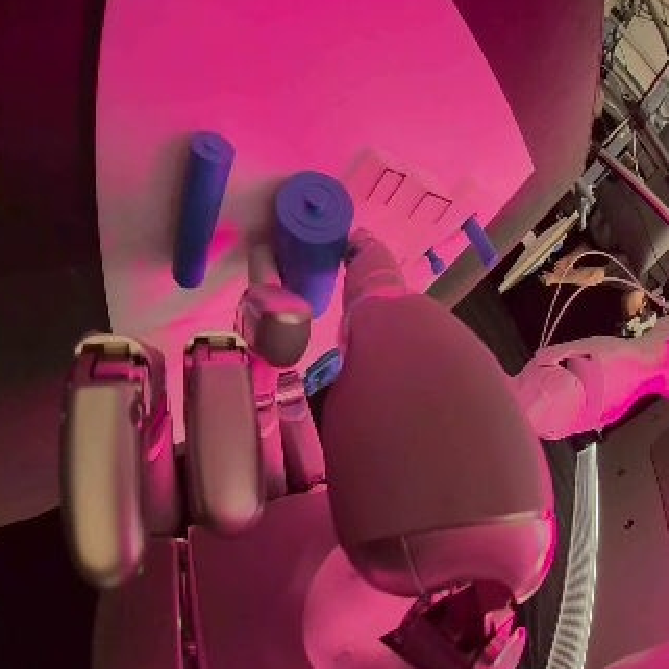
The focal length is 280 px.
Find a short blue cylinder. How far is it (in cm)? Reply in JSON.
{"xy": [211, 159], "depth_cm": 6.9}
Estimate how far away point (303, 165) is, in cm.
10.8
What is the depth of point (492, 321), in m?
2.056
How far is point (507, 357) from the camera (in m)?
1.964
